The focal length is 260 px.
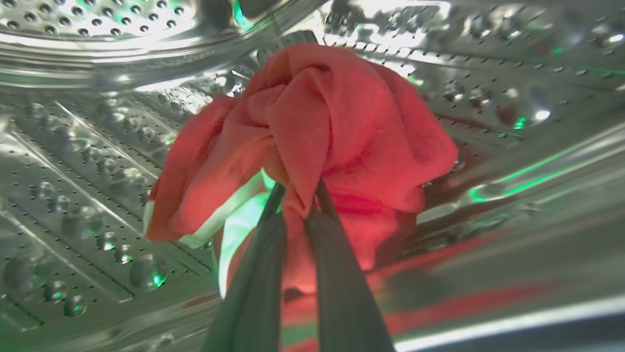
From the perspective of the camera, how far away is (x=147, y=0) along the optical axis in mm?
238

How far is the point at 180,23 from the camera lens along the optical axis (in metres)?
0.260

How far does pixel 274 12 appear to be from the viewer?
28.2cm

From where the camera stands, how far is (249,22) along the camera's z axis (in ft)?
0.924

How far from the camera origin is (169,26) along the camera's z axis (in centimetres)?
25.8

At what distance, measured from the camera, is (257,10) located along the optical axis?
0.278m
